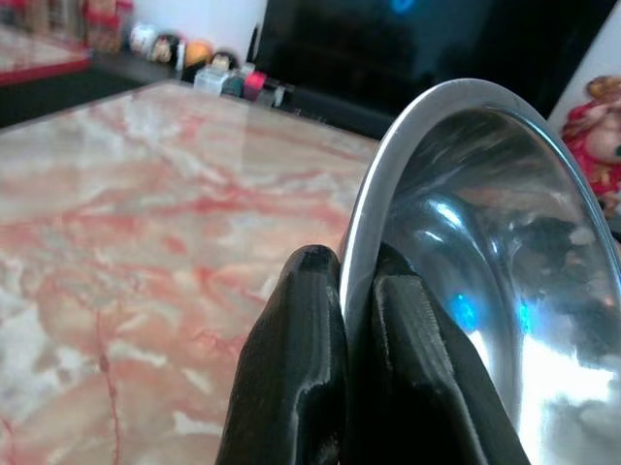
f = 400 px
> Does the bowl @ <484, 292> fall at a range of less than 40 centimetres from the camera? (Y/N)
Y
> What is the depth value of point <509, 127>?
About 13.5 centimetres
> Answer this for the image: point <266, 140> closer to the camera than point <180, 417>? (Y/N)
N
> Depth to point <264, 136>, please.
About 64.9 centimetres
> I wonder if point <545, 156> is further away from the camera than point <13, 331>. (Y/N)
N
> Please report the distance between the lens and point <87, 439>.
About 19.8 centimetres
